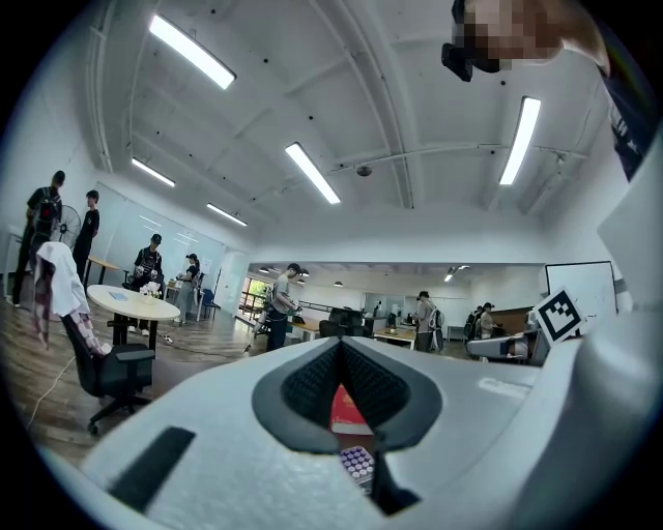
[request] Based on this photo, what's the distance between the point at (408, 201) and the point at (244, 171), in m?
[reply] About 3.770 metres
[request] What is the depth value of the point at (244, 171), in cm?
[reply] About 310.3 centimetres
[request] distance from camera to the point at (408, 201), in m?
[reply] About 2.924 metres
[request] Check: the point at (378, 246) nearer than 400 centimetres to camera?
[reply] Yep
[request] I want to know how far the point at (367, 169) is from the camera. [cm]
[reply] About 178.4 centimetres
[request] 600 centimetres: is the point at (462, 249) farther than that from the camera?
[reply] Nope
